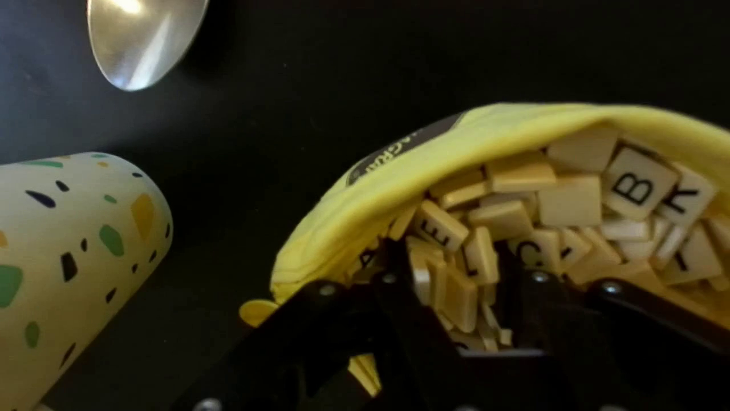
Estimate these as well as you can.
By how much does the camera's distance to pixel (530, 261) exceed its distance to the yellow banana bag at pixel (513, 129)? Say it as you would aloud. two centimetres
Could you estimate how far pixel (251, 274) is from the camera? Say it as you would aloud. twenty centimetres
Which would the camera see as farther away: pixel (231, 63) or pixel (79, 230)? pixel (231, 63)
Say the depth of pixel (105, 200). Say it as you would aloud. fifteen centimetres
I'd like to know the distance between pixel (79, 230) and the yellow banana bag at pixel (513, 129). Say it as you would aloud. fourteen centimetres
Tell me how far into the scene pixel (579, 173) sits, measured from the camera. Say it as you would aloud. thirteen centimetres
